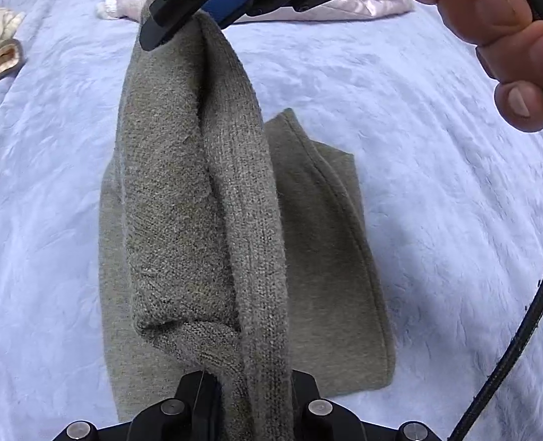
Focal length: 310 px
est. distance the olive-grey knit garment located at (195, 208) to pixel (165, 148): 2.3 cm
deeper object, pixel (458, 263) vs the olive-grey knit garment located at (195, 208): pixel (458, 263)
measured depth of pixel (348, 295): 27.5 cm
